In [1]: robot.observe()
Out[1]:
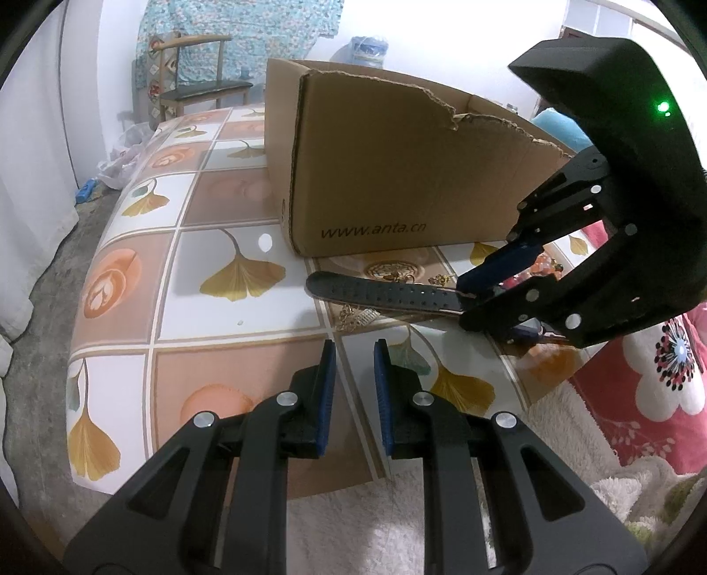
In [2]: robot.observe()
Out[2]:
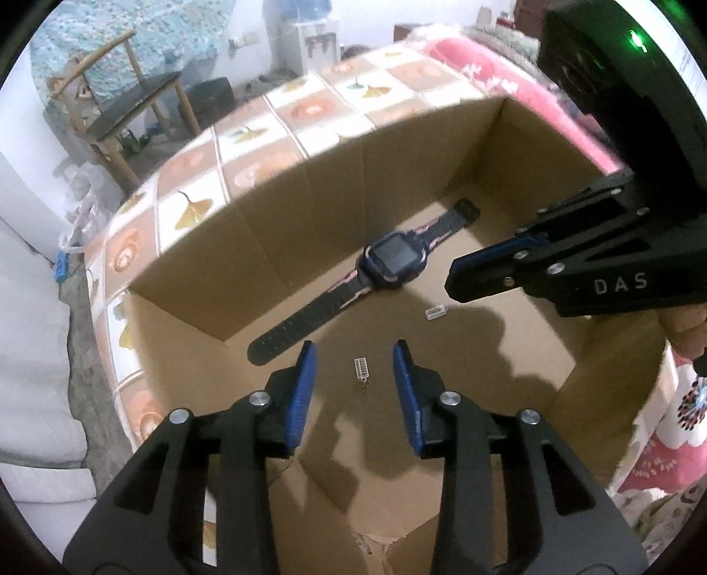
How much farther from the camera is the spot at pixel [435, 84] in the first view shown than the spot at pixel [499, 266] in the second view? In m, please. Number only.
0.191
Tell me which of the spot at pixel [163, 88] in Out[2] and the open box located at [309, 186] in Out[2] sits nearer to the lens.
open box located at [309, 186] in Out[2]
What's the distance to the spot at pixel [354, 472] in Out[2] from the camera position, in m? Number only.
0.160
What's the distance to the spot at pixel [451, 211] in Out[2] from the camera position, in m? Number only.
0.240
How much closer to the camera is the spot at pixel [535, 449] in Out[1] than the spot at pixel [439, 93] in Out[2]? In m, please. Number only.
0.269
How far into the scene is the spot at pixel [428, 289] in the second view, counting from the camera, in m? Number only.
0.214
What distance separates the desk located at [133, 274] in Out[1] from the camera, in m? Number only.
0.135
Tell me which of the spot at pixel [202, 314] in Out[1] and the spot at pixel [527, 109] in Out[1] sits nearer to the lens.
spot at pixel [202, 314] in Out[1]
